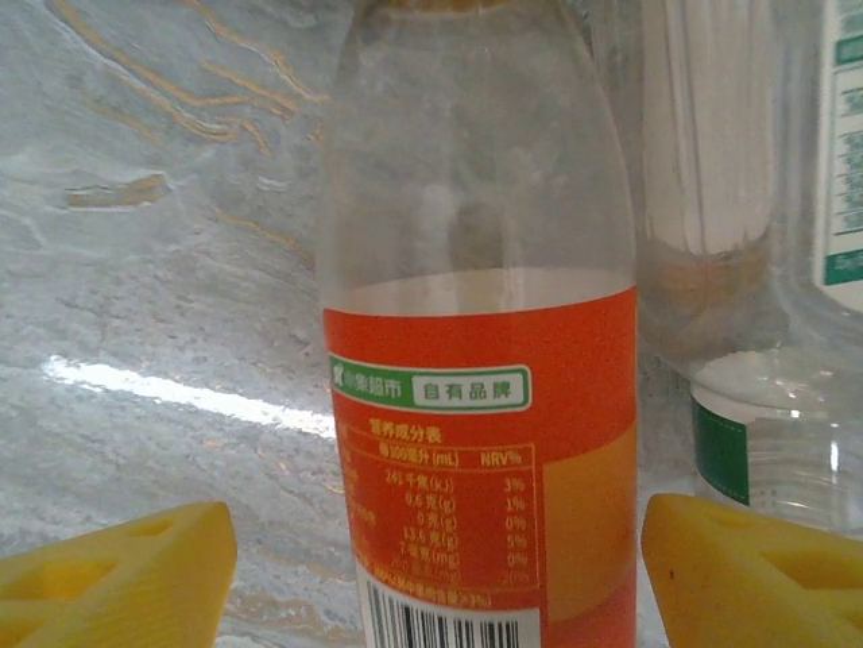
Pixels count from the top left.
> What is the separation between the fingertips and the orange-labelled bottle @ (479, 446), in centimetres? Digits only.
2.6
